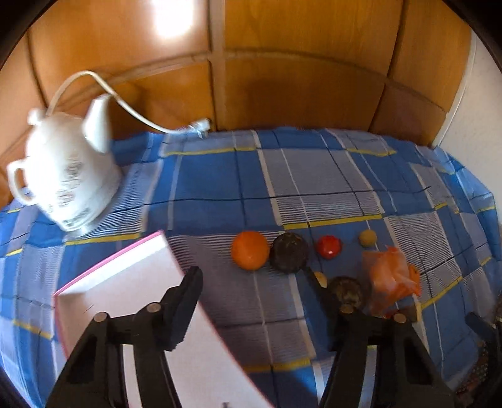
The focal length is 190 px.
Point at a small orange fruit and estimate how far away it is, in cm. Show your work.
Location: (250, 249)
Edges: (247, 270), (252, 231)
Span in pixels = √((252 − 247)² + (270 − 231)²) = 39 px
Real span ≈ 3.9 cm
Depth = focal length × real span ÷ span in pixels = 190 × 3.9 ÷ 39 = 19.0 cm
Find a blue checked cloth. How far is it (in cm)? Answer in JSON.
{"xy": [314, 185], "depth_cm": 27.5}
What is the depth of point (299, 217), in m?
0.243
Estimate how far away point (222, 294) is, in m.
0.181
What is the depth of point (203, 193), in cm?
25.1
